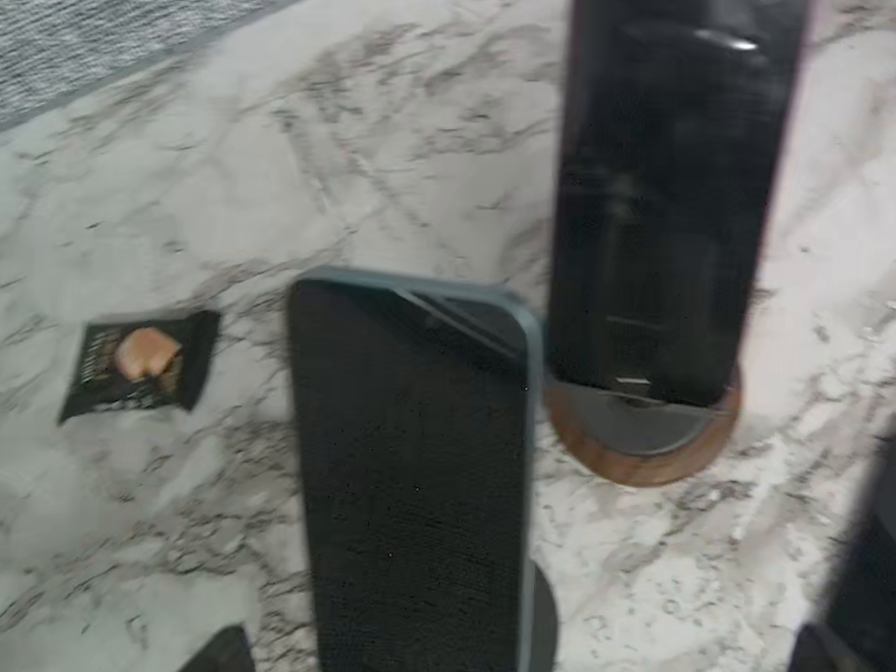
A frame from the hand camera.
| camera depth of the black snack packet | 33 centimeters. |
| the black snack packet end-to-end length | 7 centimeters. |
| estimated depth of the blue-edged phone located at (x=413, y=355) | 17 centimeters. |
